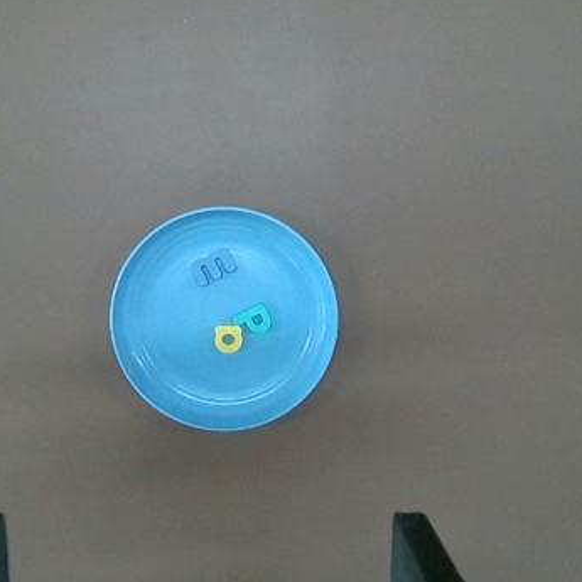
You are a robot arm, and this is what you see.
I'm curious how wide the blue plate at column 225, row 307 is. 19.6 centimeters wide.
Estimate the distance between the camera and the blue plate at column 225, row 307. Roughly 58.4 centimeters from the viewpoint.
